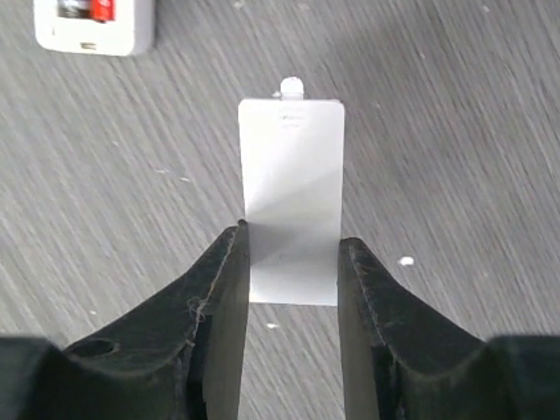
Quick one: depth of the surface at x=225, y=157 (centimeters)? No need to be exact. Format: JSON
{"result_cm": 22}
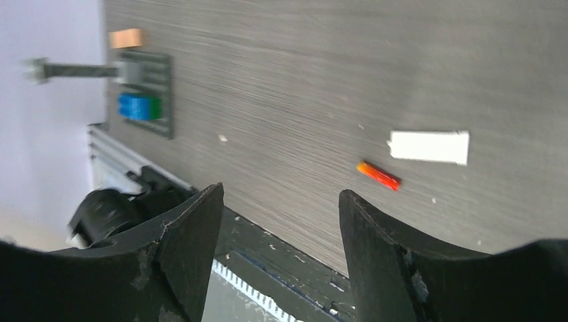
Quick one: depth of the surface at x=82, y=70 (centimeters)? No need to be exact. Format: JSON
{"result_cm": 40}
